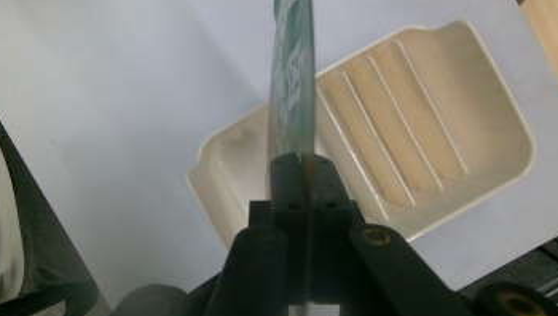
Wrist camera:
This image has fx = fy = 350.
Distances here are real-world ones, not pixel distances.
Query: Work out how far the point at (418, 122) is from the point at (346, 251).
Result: About 25.3 cm apart.
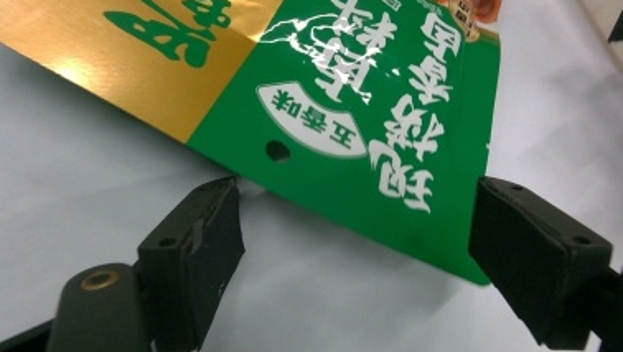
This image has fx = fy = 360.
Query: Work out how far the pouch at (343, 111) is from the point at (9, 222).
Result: About 9.9 cm apart.
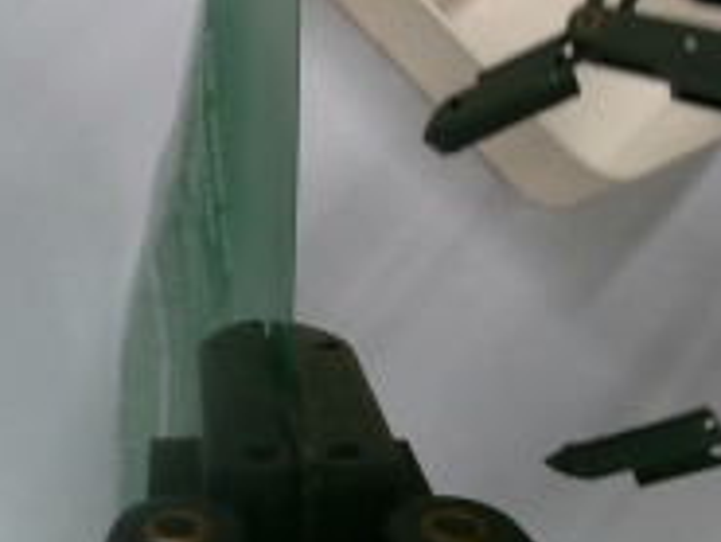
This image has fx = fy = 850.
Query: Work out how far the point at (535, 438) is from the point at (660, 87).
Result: About 18.0 cm apart.
